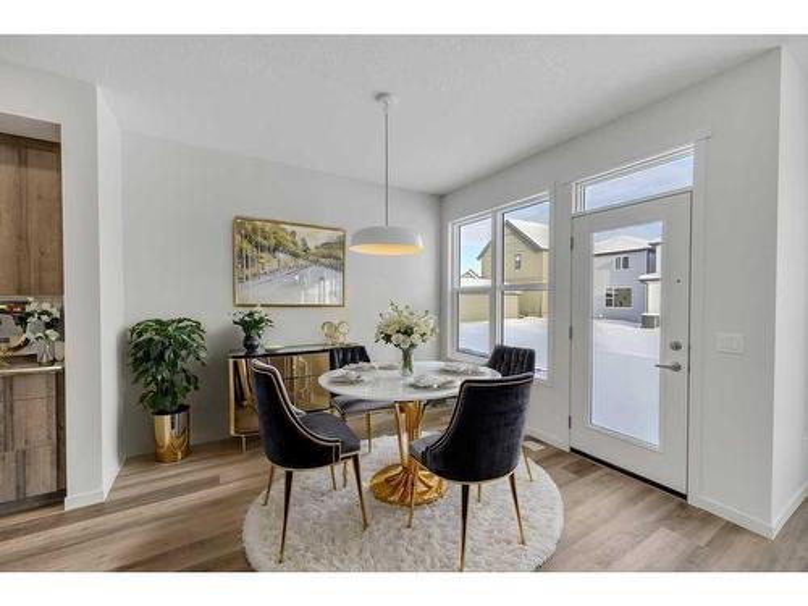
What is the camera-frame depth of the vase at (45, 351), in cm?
225.4
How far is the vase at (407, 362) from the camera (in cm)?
244.7
